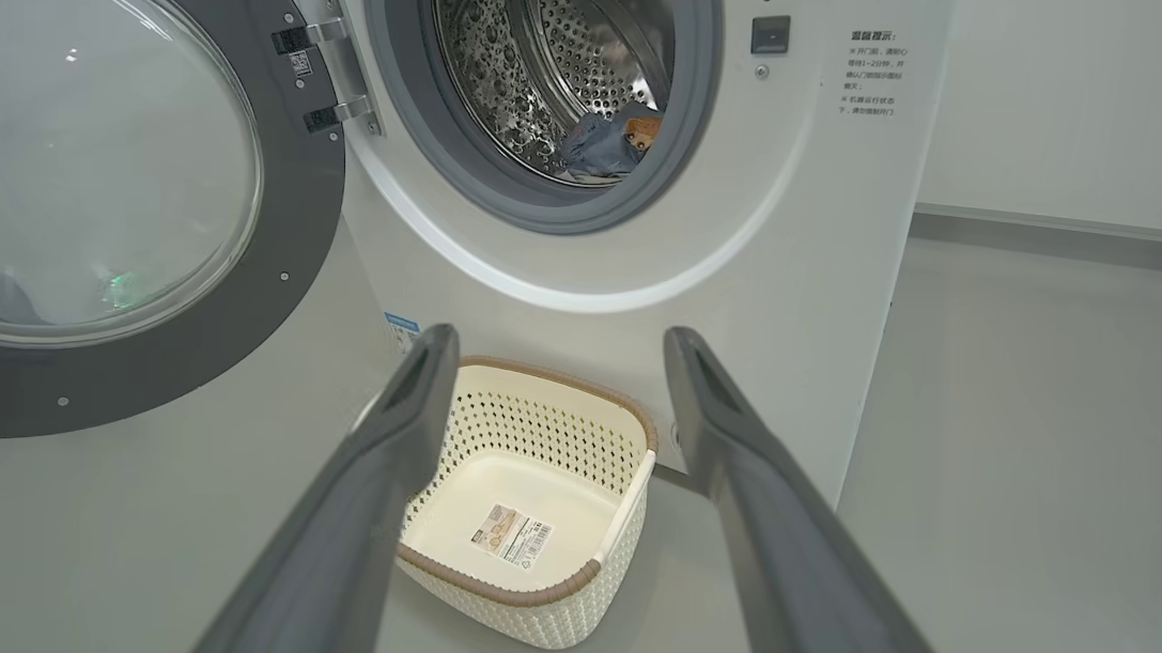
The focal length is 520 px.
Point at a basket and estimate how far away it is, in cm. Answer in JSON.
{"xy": [525, 516], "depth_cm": 57.0}
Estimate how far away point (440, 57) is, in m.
0.518
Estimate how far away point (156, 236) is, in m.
0.379
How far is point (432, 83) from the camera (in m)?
0.509
